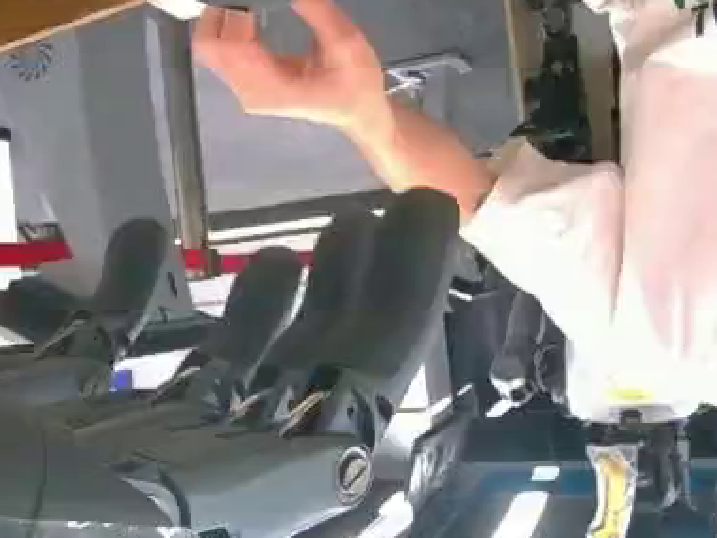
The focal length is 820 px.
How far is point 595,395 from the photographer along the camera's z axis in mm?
1976

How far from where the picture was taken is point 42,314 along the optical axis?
124.6 cm

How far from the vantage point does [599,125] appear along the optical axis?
2082mm

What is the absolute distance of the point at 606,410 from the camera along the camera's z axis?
6.497ft
